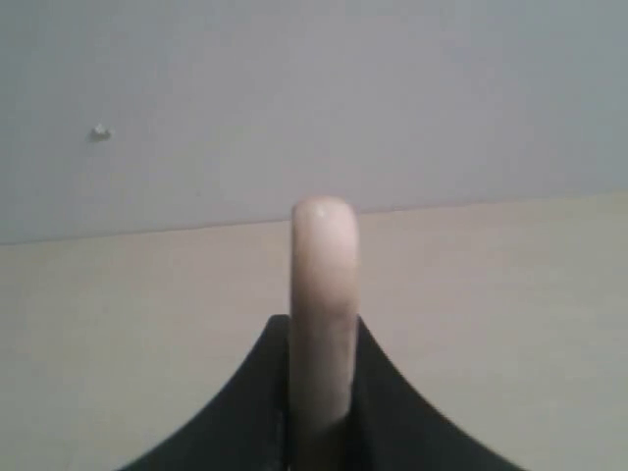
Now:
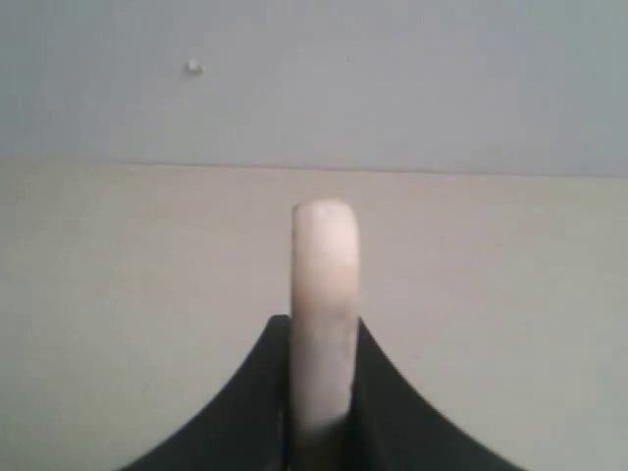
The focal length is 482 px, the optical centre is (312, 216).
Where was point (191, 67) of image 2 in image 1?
[98, 131]
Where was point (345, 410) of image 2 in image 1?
moved
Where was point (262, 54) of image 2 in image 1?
[176, 111]
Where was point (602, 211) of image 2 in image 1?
[495, 223]
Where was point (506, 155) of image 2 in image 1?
[408, 187]
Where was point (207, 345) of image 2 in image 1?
[139, 397]
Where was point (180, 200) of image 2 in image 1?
[90, 267]
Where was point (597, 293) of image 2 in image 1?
[507, 285]
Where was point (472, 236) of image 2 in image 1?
[392, 257]
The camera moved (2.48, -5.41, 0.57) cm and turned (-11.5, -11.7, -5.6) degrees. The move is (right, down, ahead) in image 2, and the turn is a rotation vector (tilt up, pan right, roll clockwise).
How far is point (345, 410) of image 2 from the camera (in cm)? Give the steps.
Same point in image 1: it moved, so can't triangulate
Estimated depth ≈ 8.7 cm
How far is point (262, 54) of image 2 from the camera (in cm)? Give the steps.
Same point in image 1: (176, 111)
Lens distortion: small
With the camera's turn undone = (176, 111) rotated by (11.5, 11.7, 5.6) degrees = (288, 0)
Disparity in y = 0 - 54 = -54 px
Pixels from centre = 0 - 216 = -216 px
Depth = (focal length · move down - pixels from centre · move ahead) / disparity = (482 · (-5.41) - (-216) · 0.57) / (-54) = (-2607.62 - (-123.12)) / (-54) = -2484.5 / (-54) = 46.0 cm
